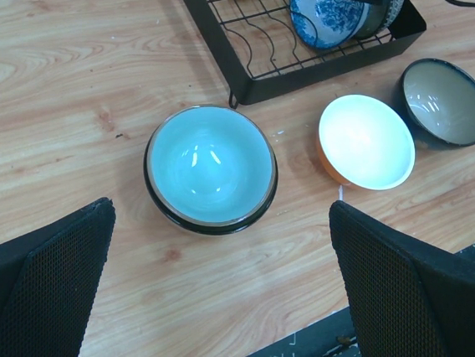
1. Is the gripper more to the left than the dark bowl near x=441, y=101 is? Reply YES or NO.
YES
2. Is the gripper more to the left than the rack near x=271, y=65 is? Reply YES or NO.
YES
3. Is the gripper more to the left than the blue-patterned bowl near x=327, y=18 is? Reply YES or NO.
YES
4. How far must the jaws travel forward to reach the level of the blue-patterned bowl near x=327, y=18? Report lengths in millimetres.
370 millimetres
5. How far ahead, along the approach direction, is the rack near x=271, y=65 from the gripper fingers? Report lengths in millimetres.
328 millimetres
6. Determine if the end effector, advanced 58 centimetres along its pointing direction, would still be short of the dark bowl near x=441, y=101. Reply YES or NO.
NO
